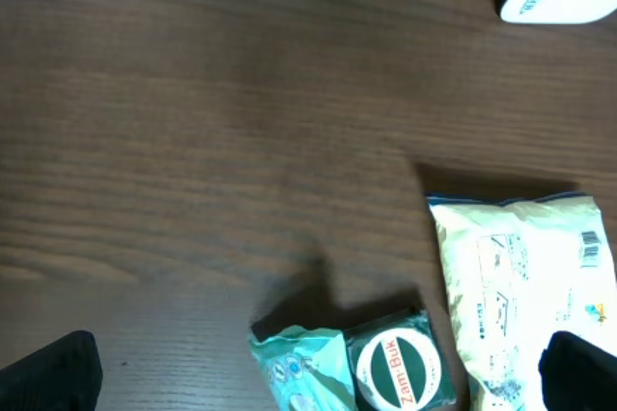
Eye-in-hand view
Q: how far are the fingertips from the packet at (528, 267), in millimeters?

222 millimeters

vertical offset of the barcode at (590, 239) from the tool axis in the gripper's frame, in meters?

0.082 meters down

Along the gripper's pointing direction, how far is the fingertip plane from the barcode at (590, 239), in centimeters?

18.2 centimeters

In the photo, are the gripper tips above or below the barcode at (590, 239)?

below

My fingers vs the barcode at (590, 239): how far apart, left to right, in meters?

0.177 meters to the right

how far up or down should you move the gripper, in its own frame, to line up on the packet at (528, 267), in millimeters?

88 millimeters down

